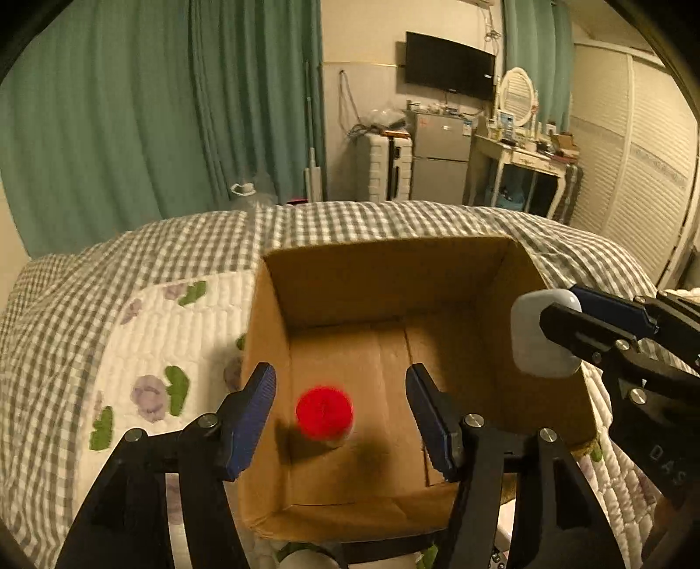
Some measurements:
distance camera the point at x=397, y=170
Approximately 147 cm
For this image, determine the depth of the small fridge at x=442, y=162.
Approximately 146 cm
Compare the point at x=222, y=194 with the point at x=426, y=429: which one is closer to the camera?
The point at x=426, y=429
The open cardboard box at x=385, y=272: less than 10 cm from camera?
Nope
The point at x=526, y=388 and the point at x=269, y=372: which is further from the camera?
The point at x=526, y=388
Report the depth value at the point at x=288, y=121.
Approximately 162 cm
If I drew a straight line from the small fridge at x=442, y=162 to the open cardboard box at x=385, y=272, how long would it be?
Approximately 163 cm
Camera-to-point at x=263, y=98 range?
Approximately 146 cm
